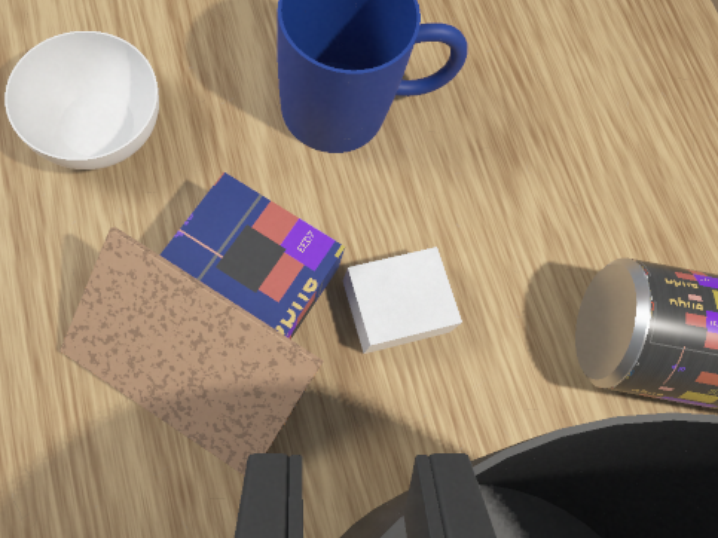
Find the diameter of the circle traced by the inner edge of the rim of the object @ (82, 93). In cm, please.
9
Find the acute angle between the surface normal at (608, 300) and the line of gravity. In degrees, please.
90
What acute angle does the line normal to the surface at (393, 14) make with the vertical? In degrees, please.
89
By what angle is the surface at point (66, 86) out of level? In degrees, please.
39
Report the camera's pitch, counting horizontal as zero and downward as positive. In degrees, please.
70
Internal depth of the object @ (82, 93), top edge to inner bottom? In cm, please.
3
